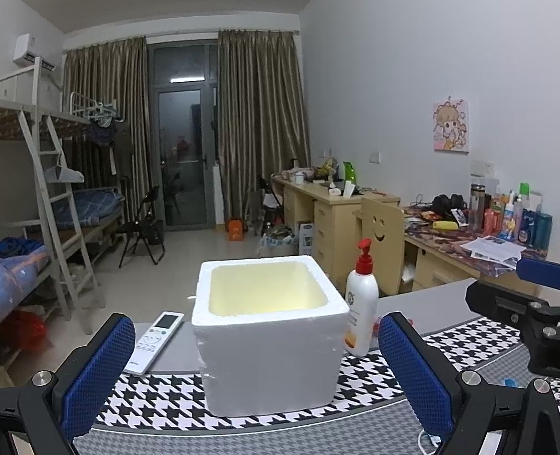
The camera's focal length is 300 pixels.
For this image, is the point at (451, 217) less than 3 metres away from the camera? Return a boolean.
true
For this image, is the point at (235, 404) less than 0.5 metres away from the camera? Return a boolean.
true
For this image, is the point at (165, 54) less than 1.5 metres away from the camera? Return a boolean.
false
For this image, is the point at (308, 133) less than 2 metres away from the camera? Return a boolean.
false
For this image, is the point at (95, 151) less than 5.4 metres away from the camera? Return a boolean.
true
For this image, is the point at (297, 221) less than 4 metres away from the camera? Return a boolean.
true
